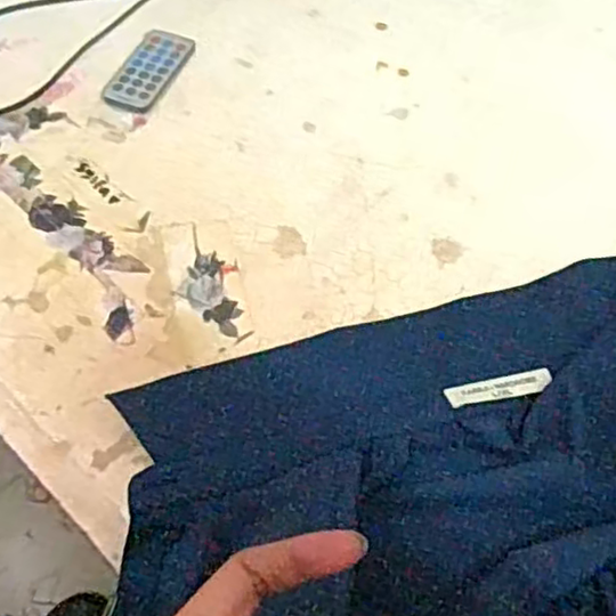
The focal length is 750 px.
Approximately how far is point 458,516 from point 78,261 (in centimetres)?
28.1

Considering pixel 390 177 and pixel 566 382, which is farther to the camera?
pixel 390 177

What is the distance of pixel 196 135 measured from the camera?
54.7cm

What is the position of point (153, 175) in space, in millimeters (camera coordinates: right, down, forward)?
(-108, -93, 529)

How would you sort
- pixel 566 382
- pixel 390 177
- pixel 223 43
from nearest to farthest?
pixel 566 382 < pixel 390 177 < pixel 223 43

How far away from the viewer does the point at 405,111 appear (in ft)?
1.870

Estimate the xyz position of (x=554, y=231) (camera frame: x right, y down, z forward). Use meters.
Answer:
(0.169, -0.053, 0.509)

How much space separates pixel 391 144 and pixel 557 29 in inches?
7.83

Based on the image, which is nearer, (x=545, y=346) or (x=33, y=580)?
(x=545, y=346)

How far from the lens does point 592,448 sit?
0.413m

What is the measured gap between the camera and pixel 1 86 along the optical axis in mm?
560

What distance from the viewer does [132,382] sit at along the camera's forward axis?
44.6 cm

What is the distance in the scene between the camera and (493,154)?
1.803ft

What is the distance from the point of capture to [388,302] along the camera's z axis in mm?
482

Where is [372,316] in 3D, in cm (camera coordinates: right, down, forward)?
(4.1, 0.5, 47.7)

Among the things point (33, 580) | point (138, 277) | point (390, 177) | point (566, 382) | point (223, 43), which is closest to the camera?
point (566, 382)

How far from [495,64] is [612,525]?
0.374 m

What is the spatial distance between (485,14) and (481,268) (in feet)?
0.860

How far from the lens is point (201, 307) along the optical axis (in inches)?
18.73

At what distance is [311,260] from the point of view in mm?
496

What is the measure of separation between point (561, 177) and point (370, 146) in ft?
0.461

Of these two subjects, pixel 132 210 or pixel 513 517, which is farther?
pixel 132 210

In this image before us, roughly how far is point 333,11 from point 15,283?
1.124 feet
